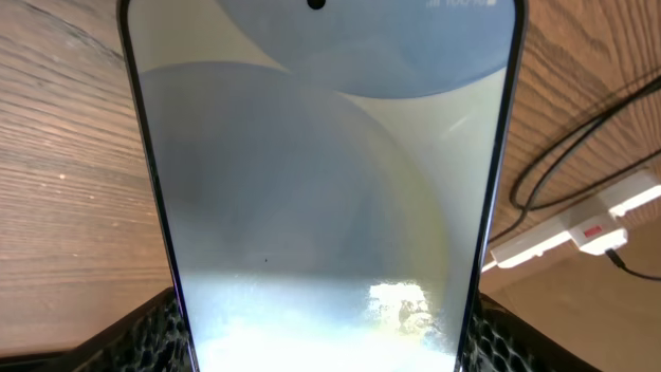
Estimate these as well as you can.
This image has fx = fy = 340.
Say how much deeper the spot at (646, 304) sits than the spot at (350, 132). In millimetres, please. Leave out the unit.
578
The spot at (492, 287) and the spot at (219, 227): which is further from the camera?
spot at (492, 287)
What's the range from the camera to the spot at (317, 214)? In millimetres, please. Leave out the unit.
76
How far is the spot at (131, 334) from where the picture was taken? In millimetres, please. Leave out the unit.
67
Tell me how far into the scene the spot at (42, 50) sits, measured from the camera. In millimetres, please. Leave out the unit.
111
